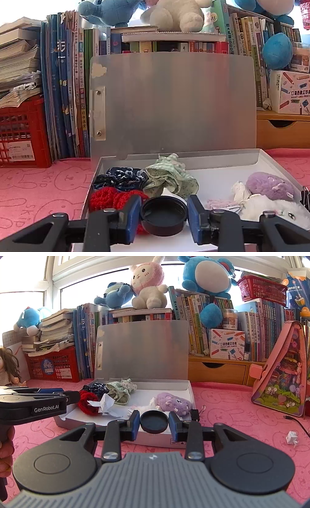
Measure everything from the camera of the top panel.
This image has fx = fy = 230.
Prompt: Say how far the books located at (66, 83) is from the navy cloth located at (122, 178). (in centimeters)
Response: 22.3

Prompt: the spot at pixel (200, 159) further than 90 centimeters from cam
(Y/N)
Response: N

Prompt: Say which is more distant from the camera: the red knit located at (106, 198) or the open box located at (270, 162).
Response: open box

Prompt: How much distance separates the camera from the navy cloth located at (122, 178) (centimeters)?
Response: 29.2

